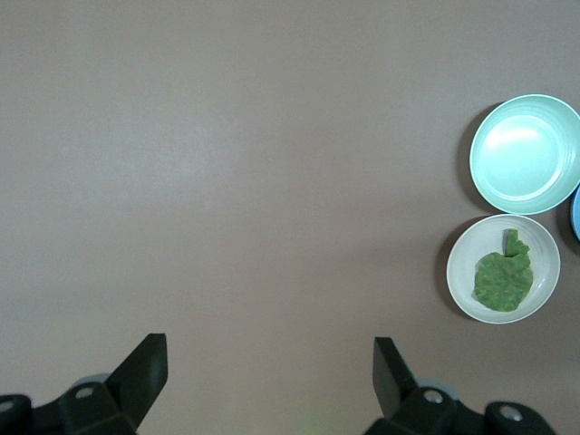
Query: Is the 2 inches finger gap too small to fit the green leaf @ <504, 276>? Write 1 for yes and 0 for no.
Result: 1
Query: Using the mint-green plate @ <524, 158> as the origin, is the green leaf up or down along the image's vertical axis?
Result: down
